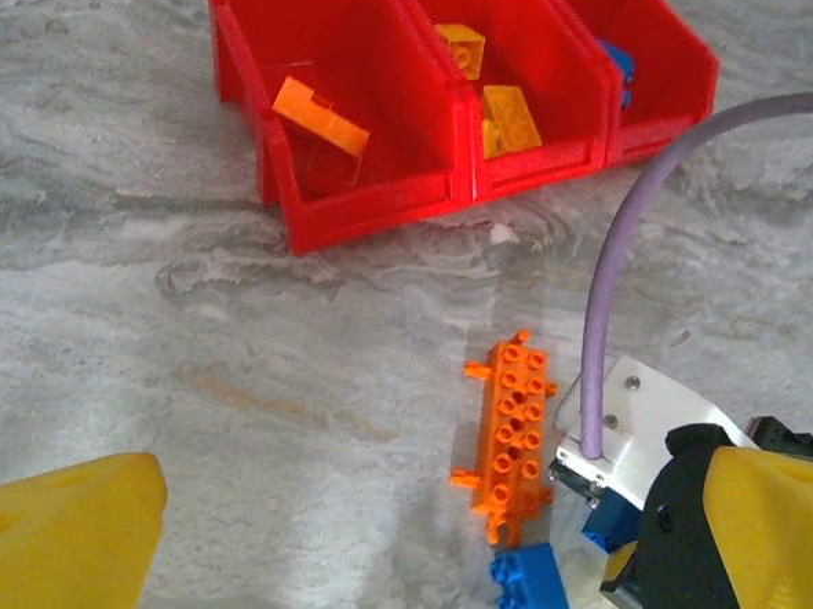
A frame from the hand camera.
If a vertical line through the gripper splits the frame and I delete the piece holding the blue brick seen at column 531, row 579, is it the right or left piece that gets deleted?
right

With the camera held level facing south, which way from centre lies the blue brick seen at column 531, row 579, east or west?
west

